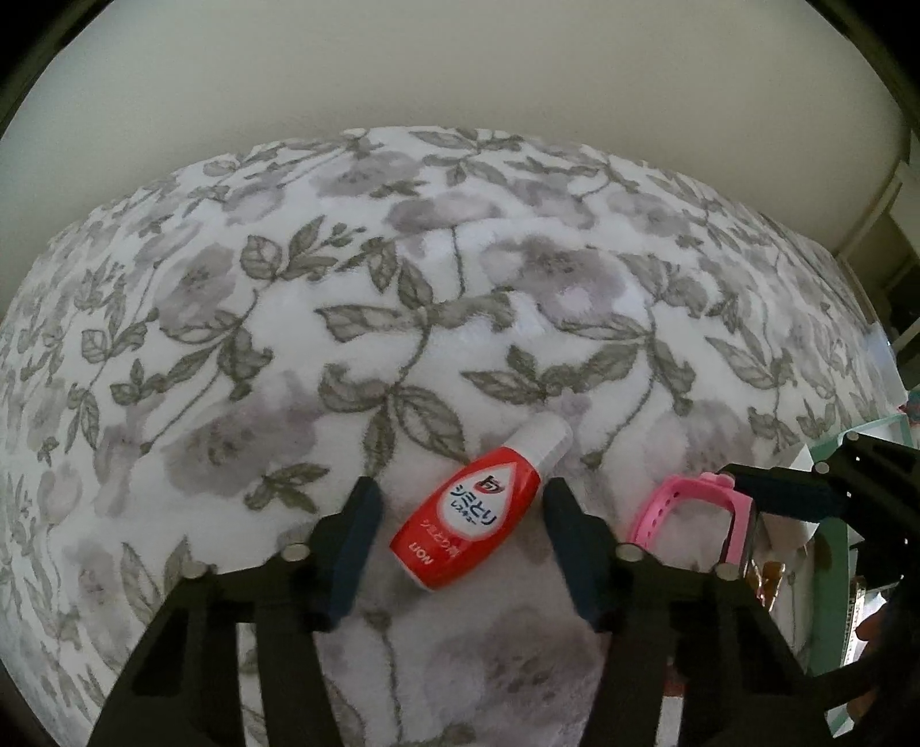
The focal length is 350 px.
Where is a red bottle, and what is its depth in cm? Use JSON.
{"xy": [464, 520], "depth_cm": 10.5}
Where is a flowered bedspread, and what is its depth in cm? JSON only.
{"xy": [279, 322], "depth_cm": 15.4}
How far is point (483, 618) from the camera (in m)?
0.108
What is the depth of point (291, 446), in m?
0.128
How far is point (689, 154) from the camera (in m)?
0.268
